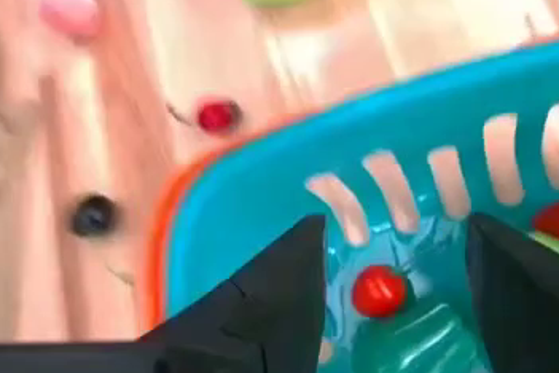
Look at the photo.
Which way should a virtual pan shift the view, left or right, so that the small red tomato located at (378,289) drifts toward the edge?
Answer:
left
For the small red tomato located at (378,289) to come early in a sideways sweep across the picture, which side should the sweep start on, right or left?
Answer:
right
